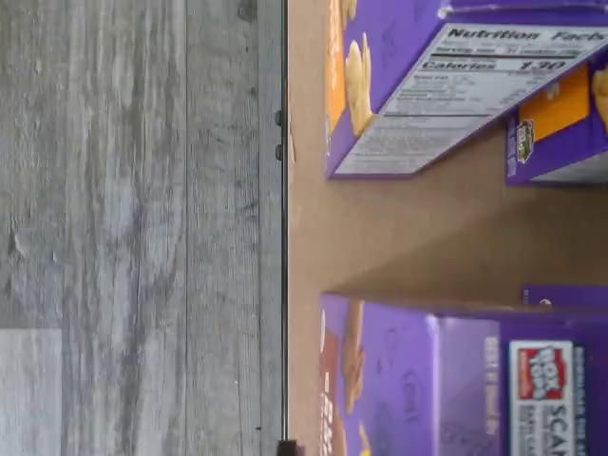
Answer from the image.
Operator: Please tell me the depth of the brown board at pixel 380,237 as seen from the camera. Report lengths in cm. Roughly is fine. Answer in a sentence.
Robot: The distance from the camera to the brown board at pixel 380,237 is 31 cm.
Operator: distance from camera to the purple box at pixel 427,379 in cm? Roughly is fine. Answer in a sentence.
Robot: The purple box at pixel 427,379 has a depth from the camera of 12 cm.
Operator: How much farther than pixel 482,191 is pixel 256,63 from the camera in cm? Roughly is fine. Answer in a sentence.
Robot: Depth-wise, pixel 256,63 exceeds pixel 482,191 by 7 cm.
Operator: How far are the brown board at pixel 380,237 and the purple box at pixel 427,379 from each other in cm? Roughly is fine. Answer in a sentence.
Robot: A string stretched from the brown board at pixel 380,237 to the purple box at pixel 427,379 would measure 20 cm.
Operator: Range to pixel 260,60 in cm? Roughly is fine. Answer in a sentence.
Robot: In this image, the depth of pixel 260,60 is roughly 38 cm.
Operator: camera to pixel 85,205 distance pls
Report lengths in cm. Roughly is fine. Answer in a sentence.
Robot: The depth at pixel 85,205 is 37 cm.
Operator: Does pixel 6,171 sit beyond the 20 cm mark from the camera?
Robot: Yes.
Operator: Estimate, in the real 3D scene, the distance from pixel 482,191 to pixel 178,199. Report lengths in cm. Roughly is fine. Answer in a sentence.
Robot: A string stretched from pixel 482,191 to pixel 178,199 would measure 19 cm.
